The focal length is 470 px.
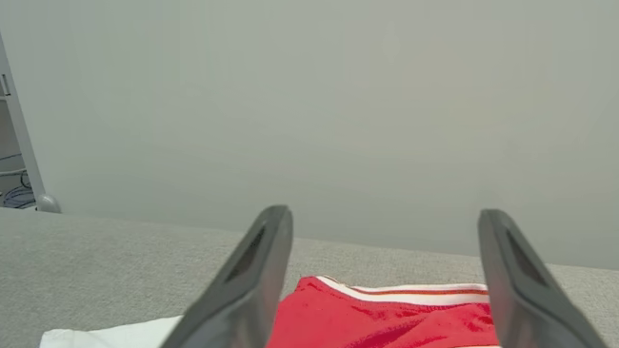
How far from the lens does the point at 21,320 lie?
363 millimetres

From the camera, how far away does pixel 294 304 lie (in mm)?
343

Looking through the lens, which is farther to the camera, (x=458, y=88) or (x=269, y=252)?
(x=458, y=88)

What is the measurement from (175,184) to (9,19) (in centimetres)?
34.9

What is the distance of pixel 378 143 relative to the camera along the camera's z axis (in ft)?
2.15

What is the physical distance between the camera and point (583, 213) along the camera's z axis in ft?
1.98

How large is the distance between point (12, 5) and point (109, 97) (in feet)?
0.63

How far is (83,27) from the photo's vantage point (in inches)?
28.43

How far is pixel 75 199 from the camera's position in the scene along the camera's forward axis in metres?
0.87

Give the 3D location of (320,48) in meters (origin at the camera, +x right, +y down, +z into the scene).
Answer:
(0.016, -0.167, 0.626)

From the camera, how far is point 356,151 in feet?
2.20

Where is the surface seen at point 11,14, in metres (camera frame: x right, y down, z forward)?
(-0.447, -0.241, 0.753)

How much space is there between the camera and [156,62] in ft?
2.33

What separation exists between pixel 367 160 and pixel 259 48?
0.704 ft

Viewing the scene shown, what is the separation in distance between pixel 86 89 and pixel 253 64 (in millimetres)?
288

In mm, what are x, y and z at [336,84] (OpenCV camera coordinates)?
(38, -123, 639)

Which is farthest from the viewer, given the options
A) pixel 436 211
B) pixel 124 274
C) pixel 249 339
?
pixel 436 211

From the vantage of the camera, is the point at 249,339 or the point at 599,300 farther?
the point at 599,300

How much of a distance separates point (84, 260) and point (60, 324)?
0.10 meters

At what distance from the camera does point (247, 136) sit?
28.10 inches

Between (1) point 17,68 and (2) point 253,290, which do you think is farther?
(1) point 17,68

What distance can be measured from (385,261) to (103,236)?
28.5 centimetres

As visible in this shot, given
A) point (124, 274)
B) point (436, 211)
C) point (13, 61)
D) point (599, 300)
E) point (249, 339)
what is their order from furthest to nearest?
point (13, 61) → point (436, 211) → point (124, 274) → point (599, 300) → point (249, 339)
